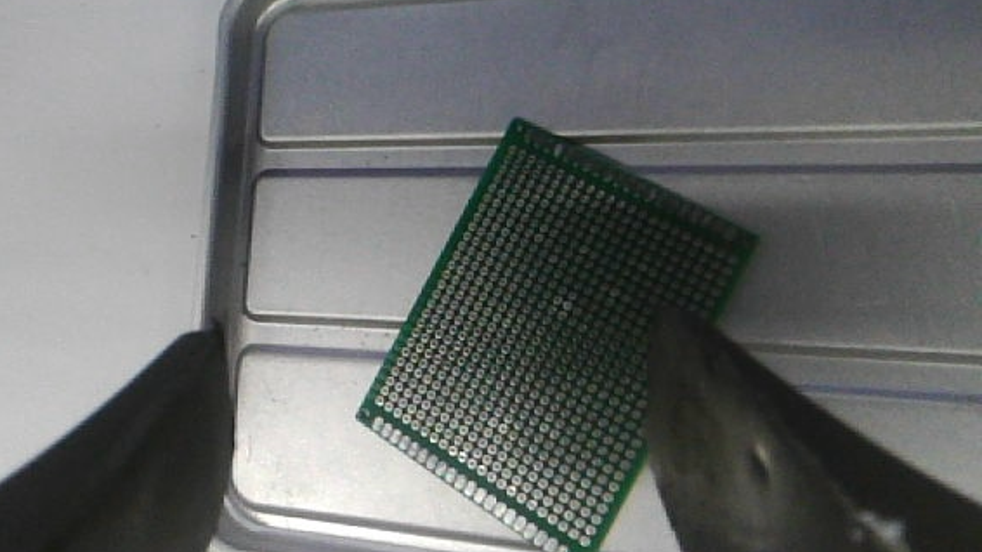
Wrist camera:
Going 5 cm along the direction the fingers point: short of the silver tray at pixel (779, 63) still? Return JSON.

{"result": true}

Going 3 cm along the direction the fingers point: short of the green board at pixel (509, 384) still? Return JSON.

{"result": true}

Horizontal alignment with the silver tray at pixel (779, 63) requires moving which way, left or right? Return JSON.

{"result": "right"}

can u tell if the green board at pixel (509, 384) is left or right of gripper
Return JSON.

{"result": "right"}

